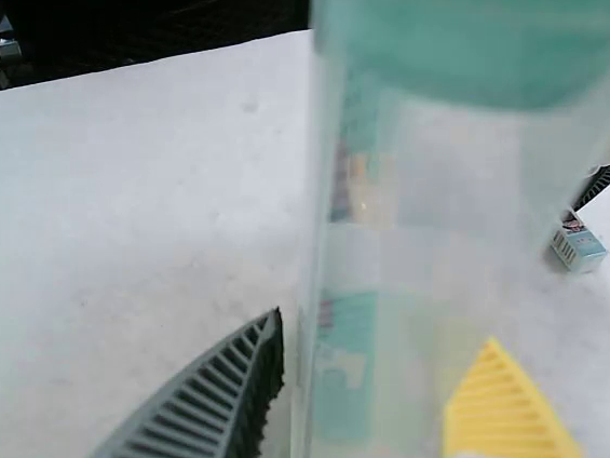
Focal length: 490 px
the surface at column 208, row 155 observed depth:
35.2 cm
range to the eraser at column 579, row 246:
26.2 cm
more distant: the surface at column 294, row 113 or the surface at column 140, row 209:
the surface at column 294, row 113
